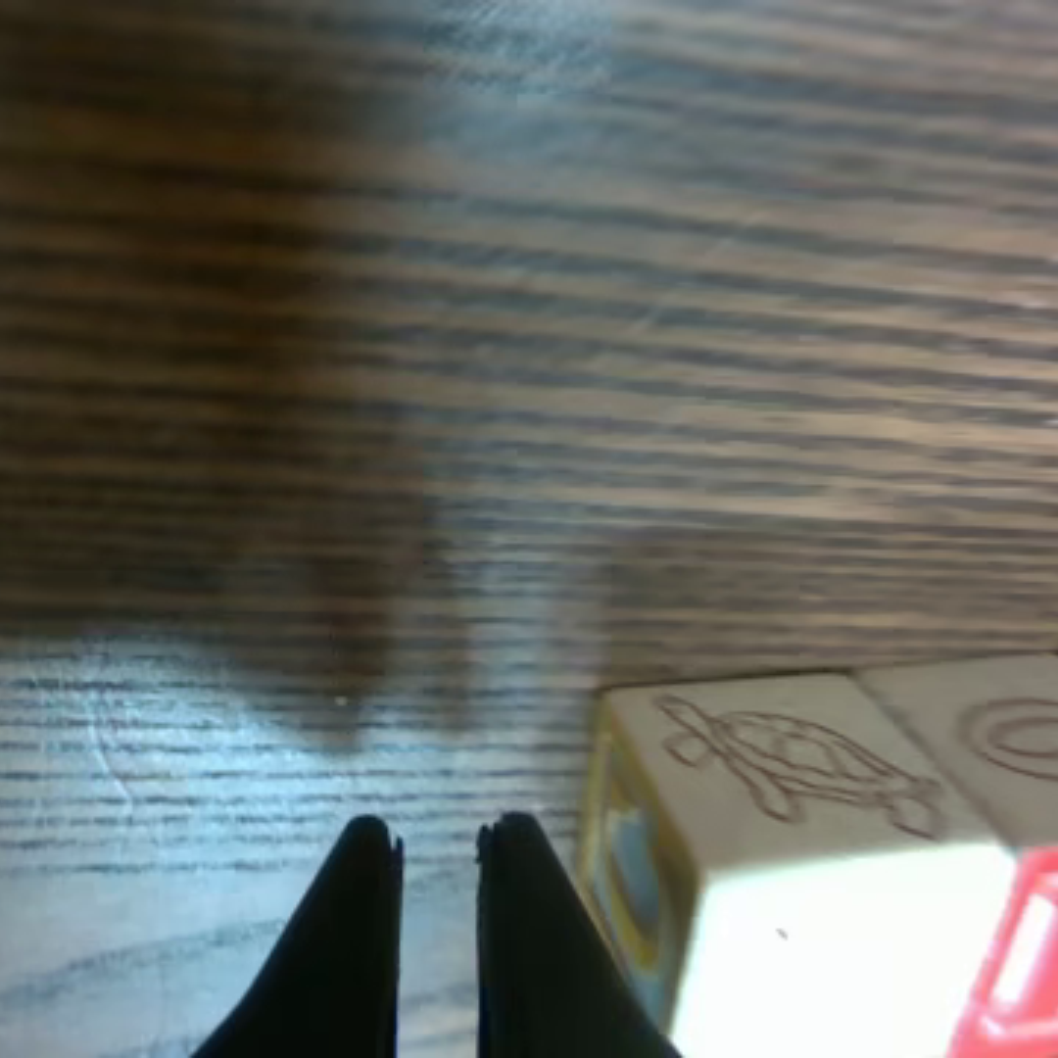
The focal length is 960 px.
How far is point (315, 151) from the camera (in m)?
0.080
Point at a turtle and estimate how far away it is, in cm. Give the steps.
Position in the image: (792, 759)
Edge pixels: (666, 746), (937, 797)
Size in pixels = sqrt((937 - 666)^2 + (797 - 746)^2) = 276 px
Actual size: about 2.6 cm
Distance from the camera = focal length * actual size / size in pixels = 960 * 2.6 / 276 = 9.0 cm
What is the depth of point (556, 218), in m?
0.085
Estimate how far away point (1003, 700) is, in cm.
10.7
